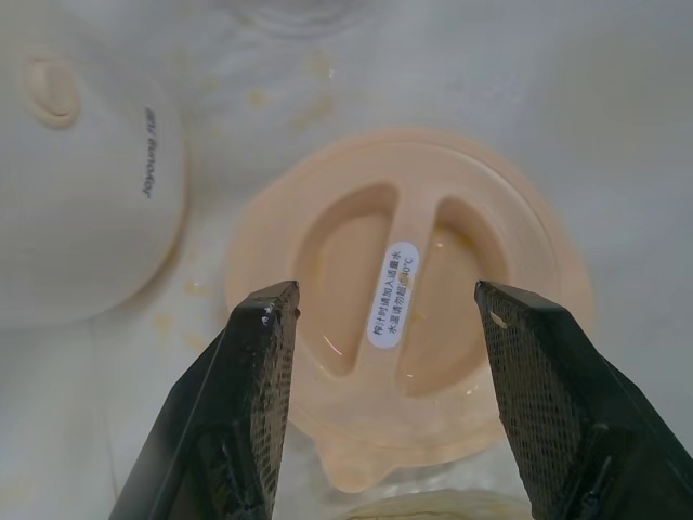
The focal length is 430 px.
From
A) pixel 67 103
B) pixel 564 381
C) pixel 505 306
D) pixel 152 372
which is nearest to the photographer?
pixel 564 381

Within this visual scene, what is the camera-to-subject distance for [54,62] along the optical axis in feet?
0.451

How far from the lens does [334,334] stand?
0.517ft

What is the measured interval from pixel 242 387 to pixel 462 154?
13.6 centimetres

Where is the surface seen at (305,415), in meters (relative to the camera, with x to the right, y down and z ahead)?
(-0.014, 0.056, 0.155)

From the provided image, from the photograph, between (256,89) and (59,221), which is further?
(256,89)

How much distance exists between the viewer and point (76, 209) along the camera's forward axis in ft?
0.493

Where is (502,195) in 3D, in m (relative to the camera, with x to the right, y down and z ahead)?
(0.059, -0.025, 0.161)

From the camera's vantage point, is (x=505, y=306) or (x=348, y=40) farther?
(x=348, y=40)

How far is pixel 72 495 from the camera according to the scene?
19.2 cm

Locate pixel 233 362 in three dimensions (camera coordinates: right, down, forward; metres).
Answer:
(-0.017, 0.016, 0.066)

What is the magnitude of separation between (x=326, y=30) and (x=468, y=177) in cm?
10.6

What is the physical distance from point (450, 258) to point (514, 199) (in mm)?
32

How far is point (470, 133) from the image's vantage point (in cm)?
18.4

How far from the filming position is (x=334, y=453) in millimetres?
151

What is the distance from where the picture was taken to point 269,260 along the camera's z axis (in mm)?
171

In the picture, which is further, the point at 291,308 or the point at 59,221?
the point at 59,221

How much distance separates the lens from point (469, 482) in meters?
0.161

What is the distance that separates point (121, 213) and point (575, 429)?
0.168 meters

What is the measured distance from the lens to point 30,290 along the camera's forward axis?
6.18 inches

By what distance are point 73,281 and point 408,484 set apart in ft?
0.504

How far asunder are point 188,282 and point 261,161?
0.066 m

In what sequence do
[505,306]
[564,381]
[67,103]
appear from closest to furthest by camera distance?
[564,381] < [505,306] < [67,103]
